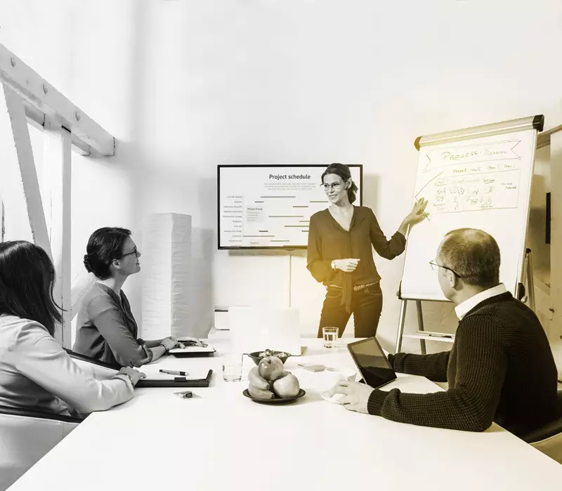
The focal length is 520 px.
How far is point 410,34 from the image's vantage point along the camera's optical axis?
158 inches

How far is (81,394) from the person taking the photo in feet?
4.92

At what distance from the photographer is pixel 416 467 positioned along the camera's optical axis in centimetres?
116

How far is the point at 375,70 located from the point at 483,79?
32.5 inches

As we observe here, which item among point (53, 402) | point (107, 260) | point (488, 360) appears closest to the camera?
point (488, 360)

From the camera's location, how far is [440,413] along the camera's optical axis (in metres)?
1.42

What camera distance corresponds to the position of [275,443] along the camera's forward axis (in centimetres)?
130

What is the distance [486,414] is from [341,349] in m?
1.24

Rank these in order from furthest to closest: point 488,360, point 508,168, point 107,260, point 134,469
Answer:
point 508,168
point 107,260
point 488,360
point 134,469

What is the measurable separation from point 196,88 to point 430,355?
2844mm

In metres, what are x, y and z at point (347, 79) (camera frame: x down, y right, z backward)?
(-1.29, 0.52, -4.02)

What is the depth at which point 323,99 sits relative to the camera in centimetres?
402

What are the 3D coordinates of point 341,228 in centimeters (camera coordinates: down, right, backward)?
(-13, 46, -390)

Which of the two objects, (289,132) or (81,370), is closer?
(81,370)

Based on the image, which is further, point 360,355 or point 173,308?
point 173,308

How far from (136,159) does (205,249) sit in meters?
0.88

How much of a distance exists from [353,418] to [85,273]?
9.45ft

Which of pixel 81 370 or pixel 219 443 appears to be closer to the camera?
pixel 219 443

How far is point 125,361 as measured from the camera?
7.31 feet

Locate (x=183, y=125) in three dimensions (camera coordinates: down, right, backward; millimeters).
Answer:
(-930, -754, -4012)

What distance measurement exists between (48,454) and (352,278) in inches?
115

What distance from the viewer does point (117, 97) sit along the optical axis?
13.1 ft

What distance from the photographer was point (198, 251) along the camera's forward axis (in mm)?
4016
